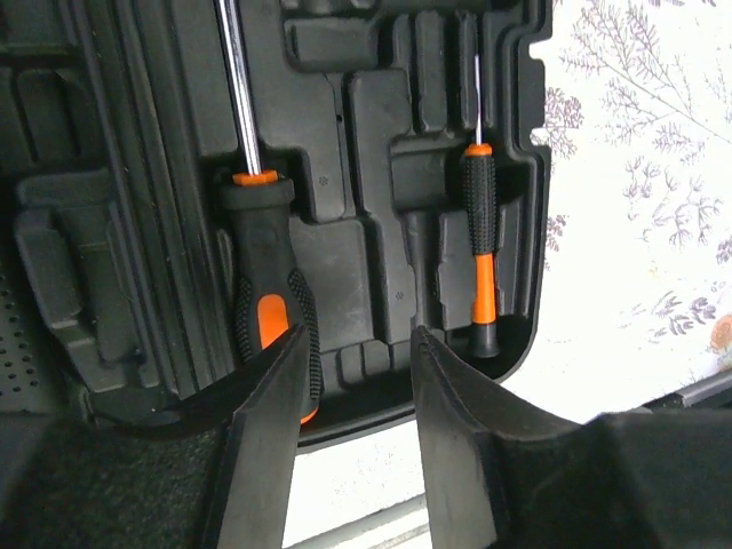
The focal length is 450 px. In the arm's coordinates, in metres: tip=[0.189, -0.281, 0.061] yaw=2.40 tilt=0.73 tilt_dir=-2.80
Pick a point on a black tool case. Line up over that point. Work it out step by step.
Black tool case: pixel (118, 136)
Going straight down, the gripper lands at: (330, 312)
Error right in the picture: about -0.067 m
Error up in the picture: about 0.064 m
Picture right, in the arm's axes = (cos(yaw), sin(yaw)) = (cos(2.40), sin(2.40)) = (-0.737, 0.675)
Picture up, in the arm's axes = (-sin(yaw), cos(yaw)) = (-0.675, -0.737)
Move = error right * picture right + error up * picture up = -0.067 * (-0.737, 0.675) + 0.064 * (-0.675, -0.737) = (0.006, -0.092) m
Target = tip + move = (0.189, -0.281) + (0.006, -0.092) = (0.195, -0.373) m
Distance to move = sqrt(0.006^2 + (-0.092)^2) = 0.092 m
Already lined up (within 0.02 m)? 0.092 >= 0.02, so no
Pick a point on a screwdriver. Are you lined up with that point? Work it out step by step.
Screwdriver: pixel (478, 162)
Going straight down, the gripper lands at: (330, 312)
Error right in the picture: about 0.063 m
Error up in the picture: about 0.058 m
Picture right, in the arm's axes = (cos(yaw), sin(yaw)) = (cos(2.40), sin(2.40)) = (-0.737, 0.675)
Picture up, in the arm's axes = (-sin(yaw), cos(yaw)) = (-0.675, -0.737)
Move = error right * picture right + error up * picture up = 0.063 * (-0.737, 0.675) + 0.058 * (-0.675, -0.737) = (-0.086, 0.000) m
Target = tip + move = (0.189, -0.281) + (-0.086, 0.000) = (0.103, -0.281) m
Distance to move = sqrt((-0.086)^2 + 0.000^2) = 0.086 m
Lined up (within 0.02 m)? 0.086 >= 0.02, so no
